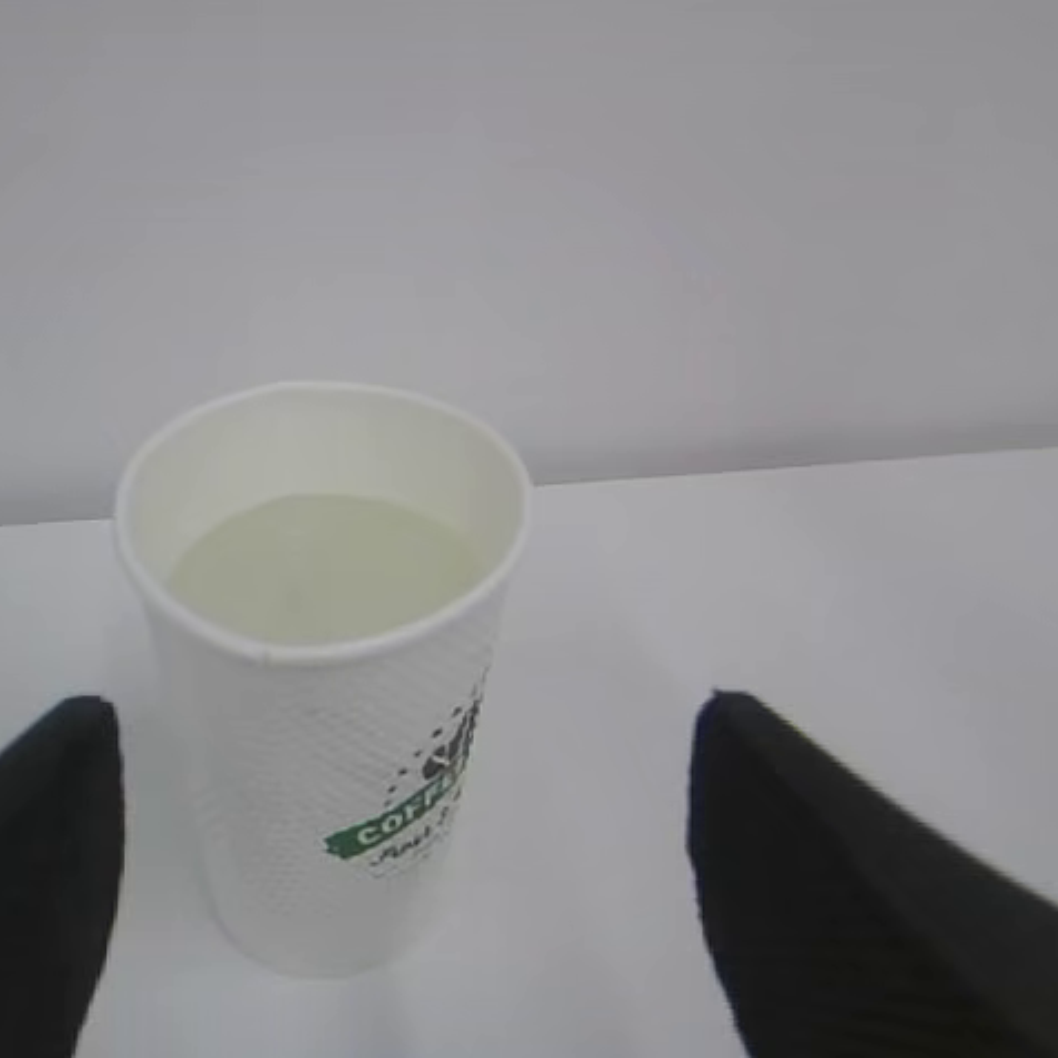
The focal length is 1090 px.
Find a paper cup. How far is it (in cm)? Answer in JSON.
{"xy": [327, 752], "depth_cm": 19.4}
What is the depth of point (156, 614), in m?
0.186
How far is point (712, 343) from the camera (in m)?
0.419
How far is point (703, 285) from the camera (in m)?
0.402
